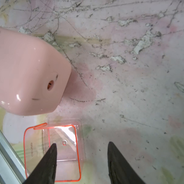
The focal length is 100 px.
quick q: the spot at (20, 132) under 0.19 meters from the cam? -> Yep
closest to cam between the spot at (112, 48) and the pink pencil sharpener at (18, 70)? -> The pink pencil sharpener at (18, 70)
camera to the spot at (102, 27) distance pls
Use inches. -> 5.5 inches
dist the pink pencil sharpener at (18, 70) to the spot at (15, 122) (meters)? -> 0.124 meters
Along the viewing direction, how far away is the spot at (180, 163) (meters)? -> 0.116 meters
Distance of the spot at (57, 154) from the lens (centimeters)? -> 13.4 centimeters
